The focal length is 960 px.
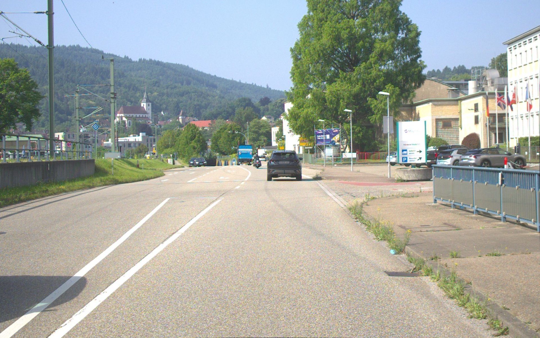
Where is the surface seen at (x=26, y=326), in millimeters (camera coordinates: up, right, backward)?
(-1426, -2164, -8631)

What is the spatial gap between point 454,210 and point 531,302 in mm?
13784

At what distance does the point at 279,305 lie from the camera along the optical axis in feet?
33.0

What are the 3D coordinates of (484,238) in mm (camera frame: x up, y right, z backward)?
(-1206, 3628, -16138)

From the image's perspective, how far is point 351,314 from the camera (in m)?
9.52

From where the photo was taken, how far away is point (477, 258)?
43.1 feet

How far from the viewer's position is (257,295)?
35.2 ft

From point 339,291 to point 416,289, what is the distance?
3.13 ft

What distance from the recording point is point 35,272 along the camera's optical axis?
12743 millimetres

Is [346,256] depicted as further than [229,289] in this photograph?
Yes

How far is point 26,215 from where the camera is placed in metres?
23.7

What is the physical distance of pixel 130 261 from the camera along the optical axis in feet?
45.8

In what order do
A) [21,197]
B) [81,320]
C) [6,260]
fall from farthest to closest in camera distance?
[21,197]
[6,260]
[81,320]

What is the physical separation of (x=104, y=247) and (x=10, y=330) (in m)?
7.70

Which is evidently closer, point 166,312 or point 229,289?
point 166,312

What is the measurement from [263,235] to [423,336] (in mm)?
10109

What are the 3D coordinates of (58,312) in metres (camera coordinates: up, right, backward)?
(-1.43, -2.07, -9.48)

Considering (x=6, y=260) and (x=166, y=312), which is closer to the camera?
(x=166, y=312)

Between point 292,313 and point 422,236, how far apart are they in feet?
25.7

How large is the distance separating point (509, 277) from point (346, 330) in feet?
11.0

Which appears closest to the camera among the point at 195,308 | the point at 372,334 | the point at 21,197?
the point at 372,334

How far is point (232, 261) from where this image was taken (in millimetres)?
14121

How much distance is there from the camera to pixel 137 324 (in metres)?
8.76
